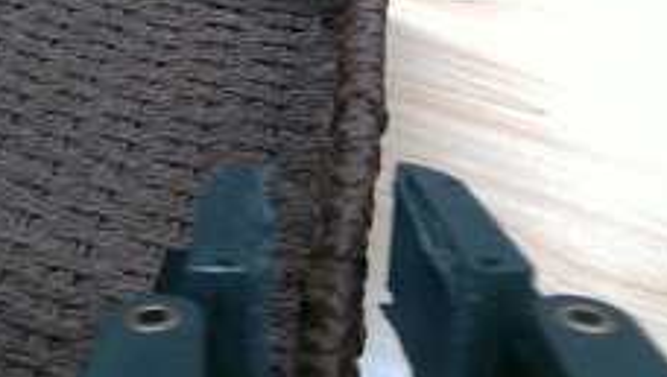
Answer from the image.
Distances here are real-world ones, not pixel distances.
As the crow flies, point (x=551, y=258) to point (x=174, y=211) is 0.141 m.
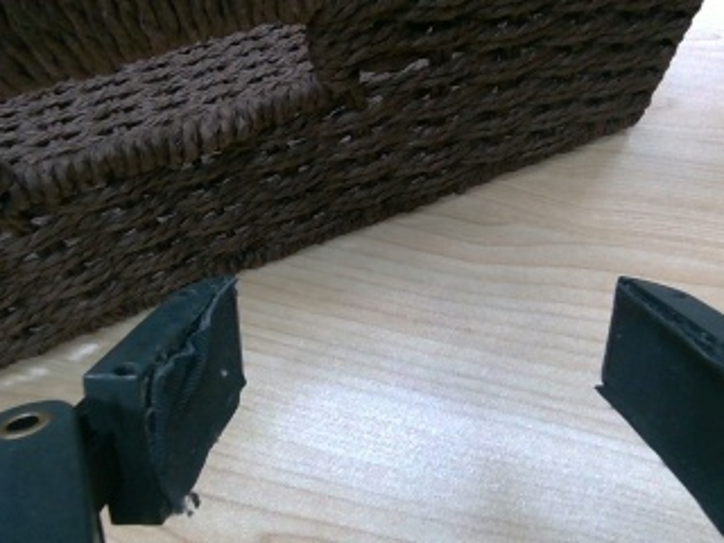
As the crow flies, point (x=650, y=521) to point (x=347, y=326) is 0.106 m.
